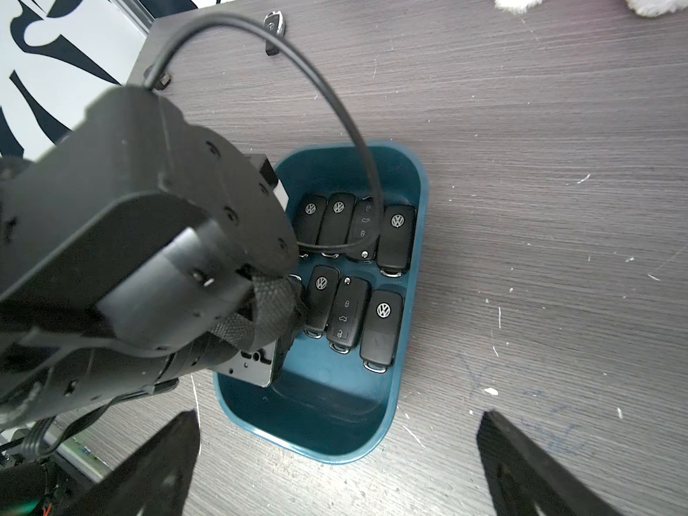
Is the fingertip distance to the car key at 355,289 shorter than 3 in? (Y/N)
N.
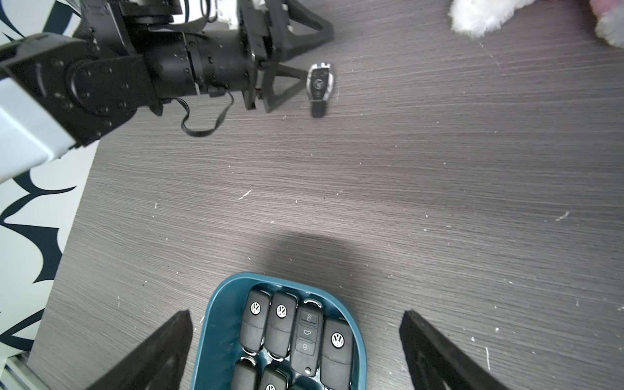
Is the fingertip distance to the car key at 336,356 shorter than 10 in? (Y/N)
Y.
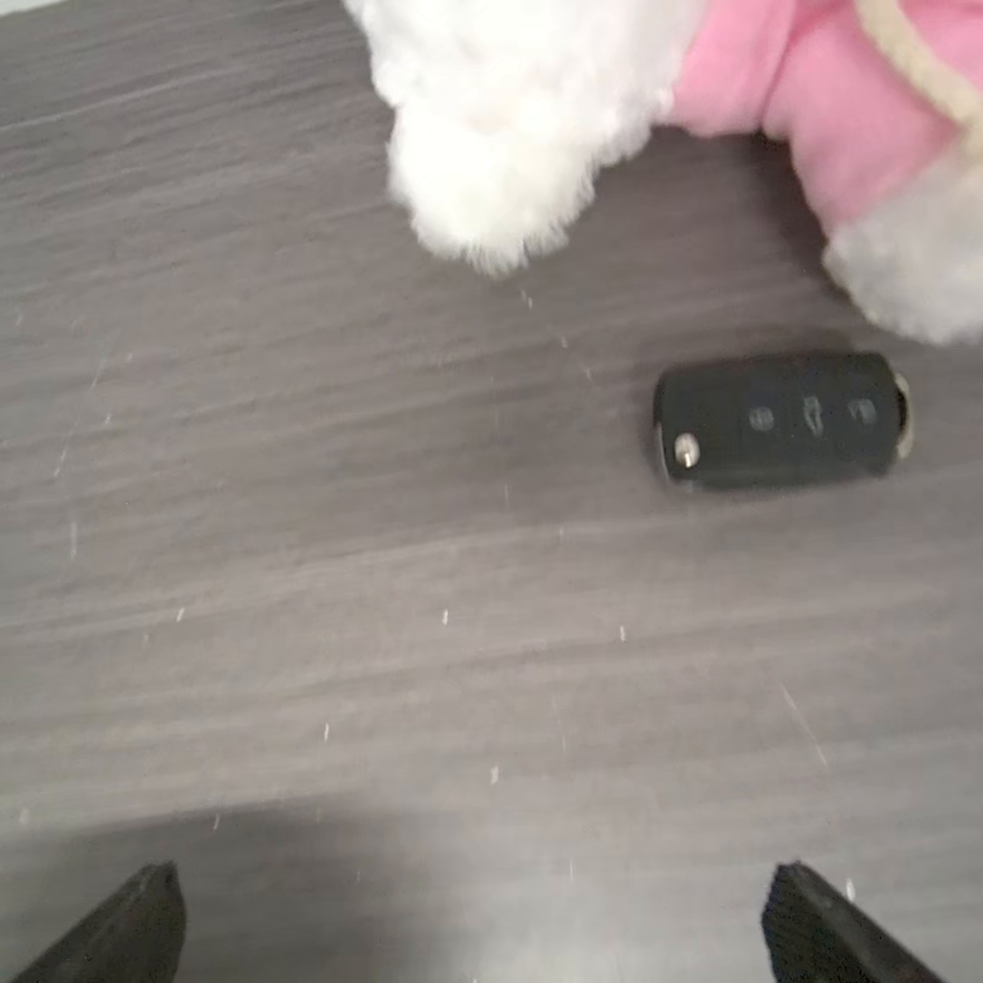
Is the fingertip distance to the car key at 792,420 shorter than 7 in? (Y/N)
Y.
